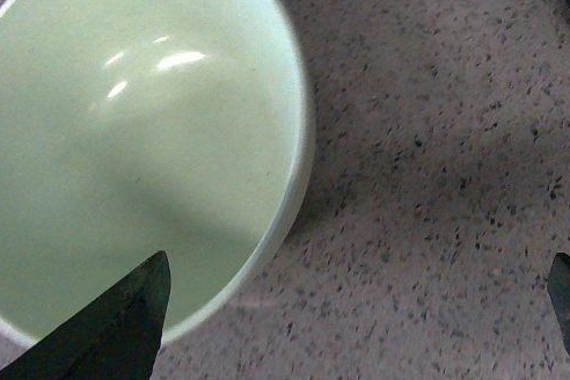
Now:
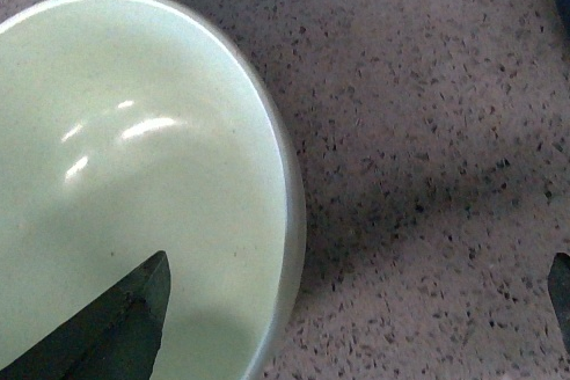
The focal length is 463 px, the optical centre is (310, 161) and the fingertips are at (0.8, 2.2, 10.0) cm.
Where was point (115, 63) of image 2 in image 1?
out of view
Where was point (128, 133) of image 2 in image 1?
[162, 65]
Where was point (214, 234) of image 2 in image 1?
[231, 161]
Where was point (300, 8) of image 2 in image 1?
out of view
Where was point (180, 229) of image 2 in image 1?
[200, 156]
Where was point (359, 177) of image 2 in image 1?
[365, 116]
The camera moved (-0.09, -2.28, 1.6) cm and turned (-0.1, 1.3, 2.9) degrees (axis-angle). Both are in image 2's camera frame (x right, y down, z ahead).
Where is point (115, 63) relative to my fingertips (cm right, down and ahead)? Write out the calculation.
Same point in image 1: out of view, so can't triangulate
Depth ≈ 14.0 cm
Right of the camera = (x − centre x) × depth ÷ focal length = (115 − 310) × 14.0 ÷ 463 = -5.9 cm
Down from the camera = (y − centre y) × depth ÷ focal length = (63 − 161) × 14.0 ÷ 463 = -3.0 cm
From the fingertips = (right, down, depth) − fingertips = (-5.9, -3.0, 14.0) − (0.8, 2.2, 10.0) = (-6.7, -5.2, 4.0) cm
If I closed now, would that point be between the fingertips? no
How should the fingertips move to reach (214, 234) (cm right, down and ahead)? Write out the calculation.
Same point in image 1: (231, 161)
Lens distortion: small
Corrected for the turn = (231, 161) rotated by (0.1, -1.3, -2.9) degrees = (220, 164)
Disparity in y = 164 − 234 = -70 px
Pixels from centre = 164 − 161 = 3 px
Depth = (focal length × move down − pixels from centre × move ahead) ÷ disparity = (463 × (-2.28) − 3 × 1.6) ÷ (-70) = (-1055.64 − 4.8) ÷ (-70) = -1060.44 ÷ (-70) = 15.1 cm
Right of the camera = (x − centre x) × depth ÷ focal length = (214 − 310) × 15.1 ÷ 463 = -3.1 cm
Down from the camera = (y − centre y) × depth ÷ focal length = (234 − 161) × 15.1 ÷ 463 = 2.4 cm
From the fingertips = (right, down, depth) − fingertips = (-3.1, 2.4, 15.1) − (0.8, 2.2, 10.0) = (-3.9, 0.2, 5.1) cm
If I closed now, would that point be between the fingertips? no
